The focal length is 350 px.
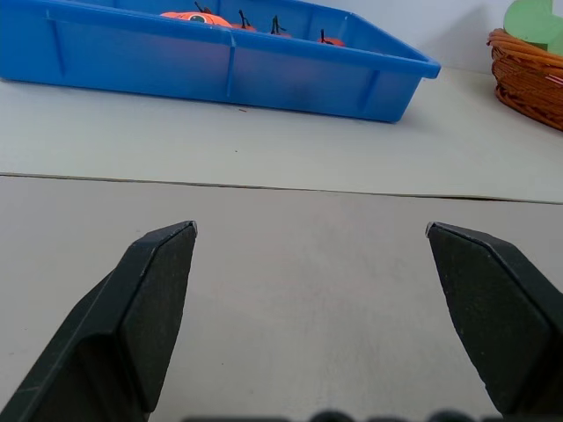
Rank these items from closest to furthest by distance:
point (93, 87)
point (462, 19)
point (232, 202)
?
1. point (232, 202)
2. point (93, 87)
3. point (462, 19)

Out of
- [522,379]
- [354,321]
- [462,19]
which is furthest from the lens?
[462,19]

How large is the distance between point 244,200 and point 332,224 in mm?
47

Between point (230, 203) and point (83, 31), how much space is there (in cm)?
16.2

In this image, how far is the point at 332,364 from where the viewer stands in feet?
0.384

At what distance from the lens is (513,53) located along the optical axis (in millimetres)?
412

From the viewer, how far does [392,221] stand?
0.193 metres

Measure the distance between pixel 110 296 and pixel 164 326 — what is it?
1.6cm

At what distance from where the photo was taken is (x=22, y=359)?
98 mm

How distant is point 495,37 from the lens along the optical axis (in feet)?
1.461

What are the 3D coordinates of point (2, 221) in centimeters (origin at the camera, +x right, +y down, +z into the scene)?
(-11.1, 0.4, 13.6)

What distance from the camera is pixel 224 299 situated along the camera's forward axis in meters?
0.128

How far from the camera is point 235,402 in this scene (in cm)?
10.2

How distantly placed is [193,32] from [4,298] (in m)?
0.198

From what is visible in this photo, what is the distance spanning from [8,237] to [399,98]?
295mm

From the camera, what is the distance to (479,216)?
0.720 ft

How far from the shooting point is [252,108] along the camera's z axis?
281 millimetres

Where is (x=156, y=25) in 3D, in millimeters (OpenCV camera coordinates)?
(-84, -124, 228)

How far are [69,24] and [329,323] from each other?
241 millimetres

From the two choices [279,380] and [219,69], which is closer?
[279,380]

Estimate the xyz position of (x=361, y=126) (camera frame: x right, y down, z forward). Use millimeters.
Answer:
(69, -74, 297)

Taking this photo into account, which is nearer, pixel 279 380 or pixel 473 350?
pixel 473 350
